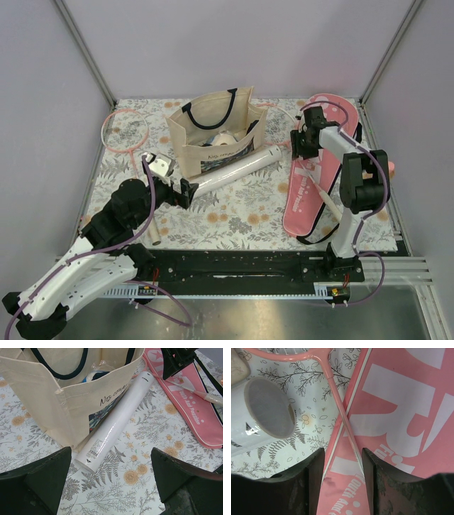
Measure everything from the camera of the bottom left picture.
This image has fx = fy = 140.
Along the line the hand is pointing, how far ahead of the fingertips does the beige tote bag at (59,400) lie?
85 mm
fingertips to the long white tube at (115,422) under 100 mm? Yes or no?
No
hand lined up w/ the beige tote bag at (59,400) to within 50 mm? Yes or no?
No
